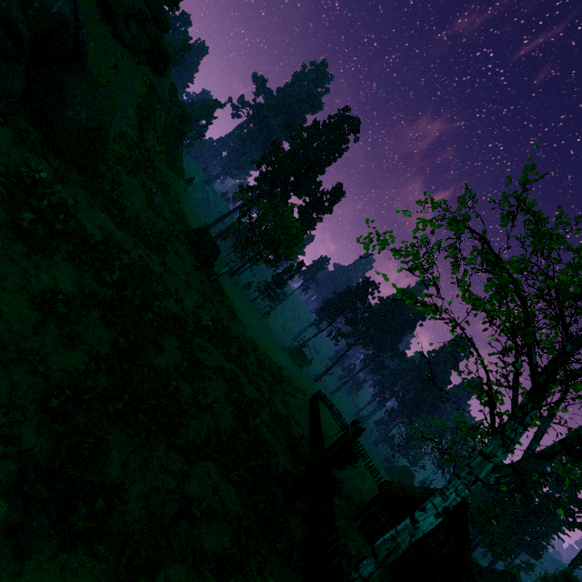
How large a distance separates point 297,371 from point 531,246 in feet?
182

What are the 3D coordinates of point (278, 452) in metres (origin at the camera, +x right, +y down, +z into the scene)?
(-0.58, 7.65, 13.79)

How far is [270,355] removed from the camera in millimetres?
40344

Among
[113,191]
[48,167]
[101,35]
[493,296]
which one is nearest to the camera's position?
[493,296]

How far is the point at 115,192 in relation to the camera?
1712cm

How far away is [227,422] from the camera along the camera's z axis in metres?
11.6

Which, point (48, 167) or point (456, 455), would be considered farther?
point (456, 455)

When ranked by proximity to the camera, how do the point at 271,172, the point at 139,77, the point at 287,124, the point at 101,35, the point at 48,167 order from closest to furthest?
the point at 48,167
the point at 101,35
the point at 139,77
the point at 271,172
the point at 287,124

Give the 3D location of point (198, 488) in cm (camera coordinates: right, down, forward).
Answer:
(-252, 540, 795)

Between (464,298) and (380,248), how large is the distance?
9.12ft

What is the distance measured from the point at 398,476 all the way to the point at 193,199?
273 ft

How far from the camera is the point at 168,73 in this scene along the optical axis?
89.9ft

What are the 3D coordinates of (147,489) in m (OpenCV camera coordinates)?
(-3.40, 4.72, 6.91)

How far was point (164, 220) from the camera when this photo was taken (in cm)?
2144

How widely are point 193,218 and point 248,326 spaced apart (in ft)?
84.6

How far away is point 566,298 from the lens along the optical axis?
8.85m

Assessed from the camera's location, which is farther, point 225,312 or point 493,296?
point 225,312

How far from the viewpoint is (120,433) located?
7352 millimetres

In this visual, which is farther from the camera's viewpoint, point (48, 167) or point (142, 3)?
point (142, 3)

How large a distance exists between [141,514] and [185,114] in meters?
39.8

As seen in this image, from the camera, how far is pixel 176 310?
15438mm

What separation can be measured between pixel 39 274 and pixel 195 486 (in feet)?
23.5

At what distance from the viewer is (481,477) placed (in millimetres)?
8438
